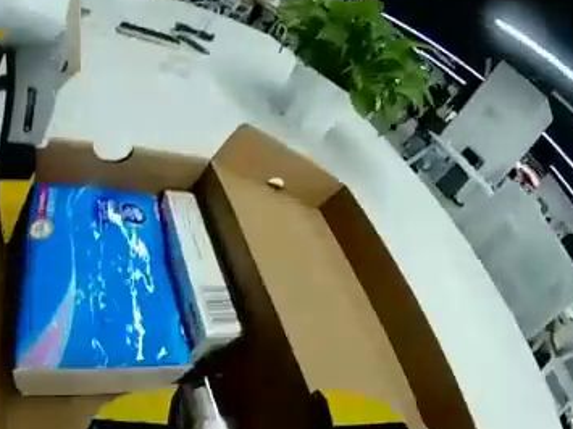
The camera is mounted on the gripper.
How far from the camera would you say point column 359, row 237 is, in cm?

Roughly 33.4cm from the viewpoint.

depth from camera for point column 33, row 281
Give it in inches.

It's about 5.6in away.

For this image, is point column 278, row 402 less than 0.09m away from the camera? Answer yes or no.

no

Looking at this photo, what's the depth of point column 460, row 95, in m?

The depth is 4.773m.

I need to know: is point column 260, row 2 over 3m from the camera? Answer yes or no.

yes

